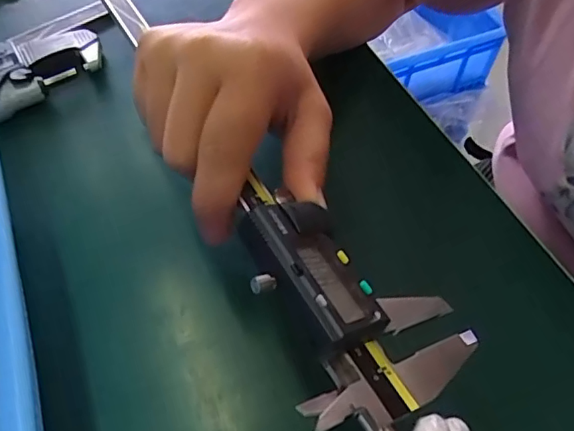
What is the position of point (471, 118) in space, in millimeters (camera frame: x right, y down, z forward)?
(282, -148, 808)

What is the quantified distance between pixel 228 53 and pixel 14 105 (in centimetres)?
19.2

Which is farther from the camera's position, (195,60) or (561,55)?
(561,55)

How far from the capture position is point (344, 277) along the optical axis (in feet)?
0.612

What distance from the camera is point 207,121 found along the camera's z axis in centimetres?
19.9

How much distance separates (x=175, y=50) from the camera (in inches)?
8.14

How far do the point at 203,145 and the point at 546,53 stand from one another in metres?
0.168

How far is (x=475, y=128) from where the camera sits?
2.655 feet

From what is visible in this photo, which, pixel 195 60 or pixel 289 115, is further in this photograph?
pixel 289 115

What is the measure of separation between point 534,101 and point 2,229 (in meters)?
0.278

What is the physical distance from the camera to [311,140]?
0.729 ft

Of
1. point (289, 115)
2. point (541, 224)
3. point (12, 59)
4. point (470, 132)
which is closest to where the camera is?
point (289, 115)

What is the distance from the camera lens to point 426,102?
755 mm

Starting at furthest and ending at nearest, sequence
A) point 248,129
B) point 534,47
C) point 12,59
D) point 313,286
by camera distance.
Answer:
1. point 12,59
2. point 534,47
3. point 248,129
4. point 313,286

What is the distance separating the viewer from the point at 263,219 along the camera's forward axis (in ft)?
0.626

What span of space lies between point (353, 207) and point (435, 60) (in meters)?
0.445

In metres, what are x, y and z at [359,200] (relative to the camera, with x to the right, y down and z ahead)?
(0.046, -0.010, 0.339)

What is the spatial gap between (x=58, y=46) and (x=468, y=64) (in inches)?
22.85

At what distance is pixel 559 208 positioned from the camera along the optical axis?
0.267 meters

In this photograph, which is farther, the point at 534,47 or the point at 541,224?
the point at 541,224

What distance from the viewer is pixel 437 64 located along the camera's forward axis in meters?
0.709

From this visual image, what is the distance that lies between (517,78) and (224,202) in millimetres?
181

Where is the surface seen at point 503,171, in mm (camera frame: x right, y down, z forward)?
(152, -31, 374)
